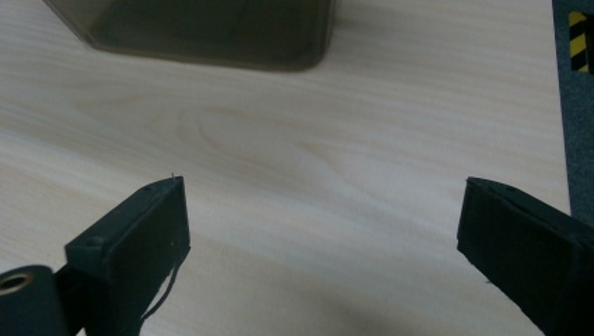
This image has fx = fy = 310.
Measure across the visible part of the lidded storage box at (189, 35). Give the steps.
Physical size ≈ 18.9 cm
Edge pixels: (77, 35), (331, 35)
Size in pixels = 331 - 77 = 254 px
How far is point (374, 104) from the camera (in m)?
0.195
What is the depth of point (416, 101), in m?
0.195
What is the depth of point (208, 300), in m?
0.141
